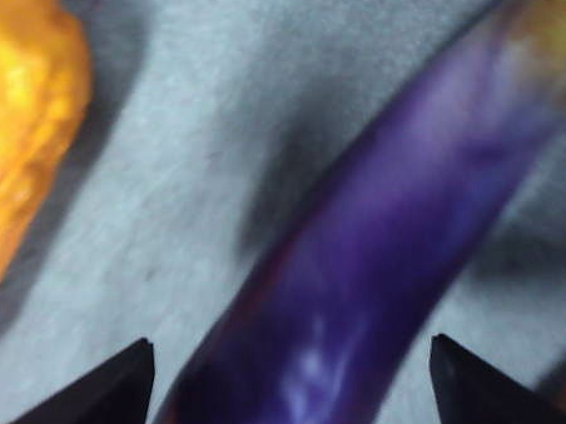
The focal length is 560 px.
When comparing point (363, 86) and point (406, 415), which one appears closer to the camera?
point (363, 86)

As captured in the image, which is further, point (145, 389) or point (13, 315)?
point (13, 315)

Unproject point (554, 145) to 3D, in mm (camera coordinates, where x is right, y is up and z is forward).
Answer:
(62, 15, 130)

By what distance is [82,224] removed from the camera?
0.158 metres

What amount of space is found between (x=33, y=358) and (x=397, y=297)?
118mm

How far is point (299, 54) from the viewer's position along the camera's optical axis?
0.135m

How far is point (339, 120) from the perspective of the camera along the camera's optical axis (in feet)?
0.451

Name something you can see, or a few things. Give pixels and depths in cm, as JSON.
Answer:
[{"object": "eggplant", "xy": [382, 284], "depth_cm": 11.7}]

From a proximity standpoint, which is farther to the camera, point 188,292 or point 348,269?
point 188,292

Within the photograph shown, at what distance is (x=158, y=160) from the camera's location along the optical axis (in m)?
0.149

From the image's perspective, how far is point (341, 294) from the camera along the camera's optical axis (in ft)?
0.373

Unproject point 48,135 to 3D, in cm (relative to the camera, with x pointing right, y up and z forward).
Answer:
(-5.3, 1.7, 13.0)

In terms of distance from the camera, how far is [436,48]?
0.129 meters

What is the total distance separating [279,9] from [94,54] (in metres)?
0.049

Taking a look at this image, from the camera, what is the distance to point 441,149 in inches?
4.70

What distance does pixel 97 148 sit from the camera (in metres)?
0.151

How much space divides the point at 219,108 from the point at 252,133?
0.034ft
